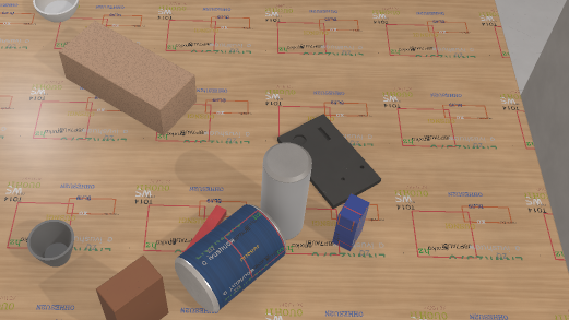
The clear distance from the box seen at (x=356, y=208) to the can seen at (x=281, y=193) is 3.9 cm.
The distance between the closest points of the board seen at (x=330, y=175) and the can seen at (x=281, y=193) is 3.9 cm.
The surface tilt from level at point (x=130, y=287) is 0°.
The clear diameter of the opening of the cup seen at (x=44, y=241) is 4.7 cm.
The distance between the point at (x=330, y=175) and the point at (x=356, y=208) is 10.3 cm.
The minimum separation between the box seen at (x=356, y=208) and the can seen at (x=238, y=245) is 6.4 cm.
